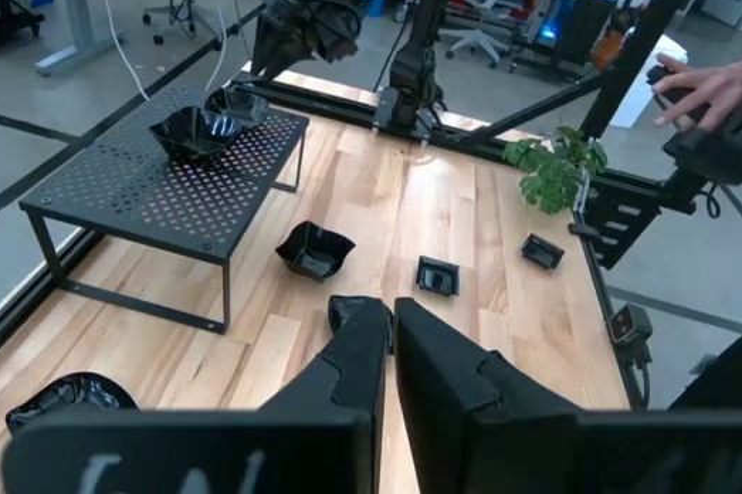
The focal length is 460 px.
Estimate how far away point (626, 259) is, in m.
2.28
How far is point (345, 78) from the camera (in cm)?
307.4
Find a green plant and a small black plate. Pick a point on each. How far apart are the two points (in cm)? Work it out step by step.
Green plant: pixel (562, 168), depth ≈ 81.1 cm
Small black plate: pixel (436, 273), depth ≈ 67.1 cm
Offset across the image ≈ 30.7 cm
Depth offset = 81.1 - 67.1 = 14.0 cm
Straight-line distance = sqrt(offset across the image^2 + depth offset^2) = sqrt(30.7^2 + 14.0^2) = 33.7 cm
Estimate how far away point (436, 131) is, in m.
0.96
